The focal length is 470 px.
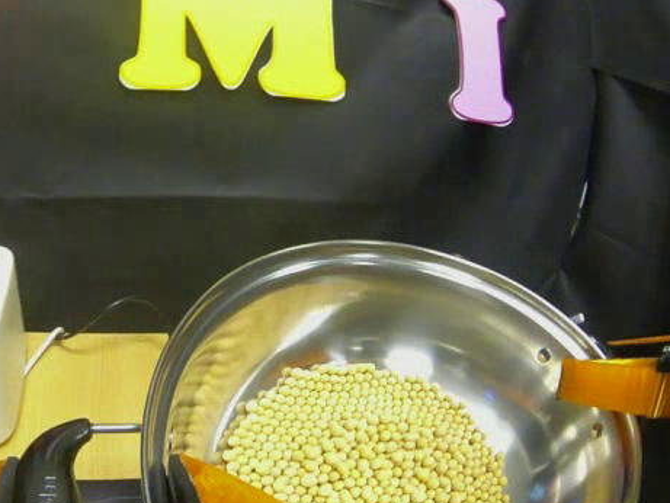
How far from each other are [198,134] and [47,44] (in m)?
0.226

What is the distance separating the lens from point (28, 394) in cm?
36.8

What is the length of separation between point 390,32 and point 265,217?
0.370m

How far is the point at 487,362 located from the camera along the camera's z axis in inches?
10.32

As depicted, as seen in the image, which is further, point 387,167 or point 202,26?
point 387,167

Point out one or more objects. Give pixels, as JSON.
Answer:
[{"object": "pot", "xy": [388, 429]}]

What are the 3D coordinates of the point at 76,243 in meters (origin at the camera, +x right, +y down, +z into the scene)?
(-0.328, -0.013, 0.525)

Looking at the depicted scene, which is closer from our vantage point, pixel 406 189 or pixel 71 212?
pixel 71 212

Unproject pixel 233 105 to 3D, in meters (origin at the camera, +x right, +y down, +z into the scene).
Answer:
(-0.117, -0.211, 0.561)

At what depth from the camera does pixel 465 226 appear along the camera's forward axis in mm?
759

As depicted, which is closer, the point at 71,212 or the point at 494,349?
the point at 494,349

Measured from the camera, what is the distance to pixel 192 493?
0.107 meters

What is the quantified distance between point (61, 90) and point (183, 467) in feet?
1.654

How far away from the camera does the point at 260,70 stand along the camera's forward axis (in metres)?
0.566

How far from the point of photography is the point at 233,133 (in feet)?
1.878

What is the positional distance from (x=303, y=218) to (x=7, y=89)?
44.2cm

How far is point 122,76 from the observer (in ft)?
1.556

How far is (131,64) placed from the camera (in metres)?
0.472
